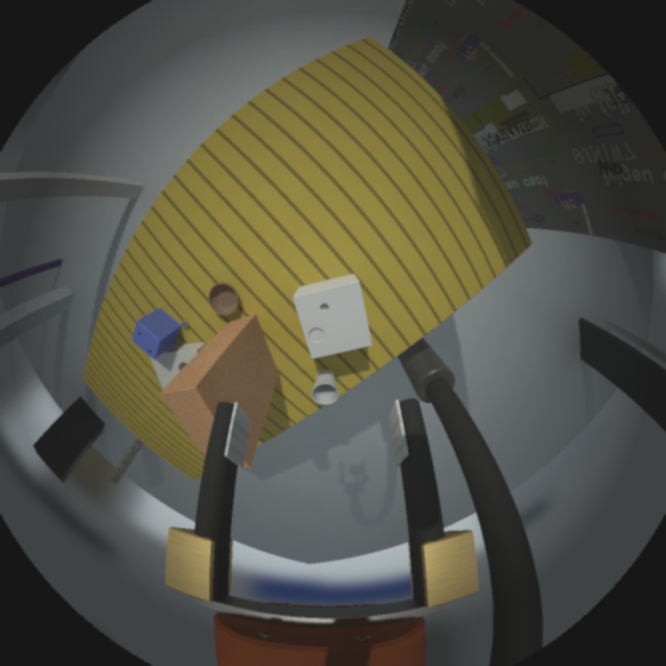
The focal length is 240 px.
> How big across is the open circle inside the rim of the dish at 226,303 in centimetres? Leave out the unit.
5.4
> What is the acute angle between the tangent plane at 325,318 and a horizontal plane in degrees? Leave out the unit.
0
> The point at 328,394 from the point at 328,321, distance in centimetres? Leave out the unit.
16.4
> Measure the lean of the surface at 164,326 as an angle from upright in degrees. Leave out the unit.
0
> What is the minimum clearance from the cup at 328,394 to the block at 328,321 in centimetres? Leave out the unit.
5.8
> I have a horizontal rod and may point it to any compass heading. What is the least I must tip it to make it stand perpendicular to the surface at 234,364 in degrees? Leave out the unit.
0
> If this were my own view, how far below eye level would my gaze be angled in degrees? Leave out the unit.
67
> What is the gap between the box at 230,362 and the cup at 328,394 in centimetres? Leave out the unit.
6.8
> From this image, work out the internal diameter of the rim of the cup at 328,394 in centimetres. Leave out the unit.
4.5
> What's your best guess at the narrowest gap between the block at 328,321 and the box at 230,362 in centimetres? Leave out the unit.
8.8
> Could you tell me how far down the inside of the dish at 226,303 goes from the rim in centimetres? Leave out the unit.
1.5
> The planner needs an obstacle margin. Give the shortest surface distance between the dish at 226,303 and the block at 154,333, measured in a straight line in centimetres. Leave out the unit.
9.7
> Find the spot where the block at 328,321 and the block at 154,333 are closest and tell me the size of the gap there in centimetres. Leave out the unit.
25.6
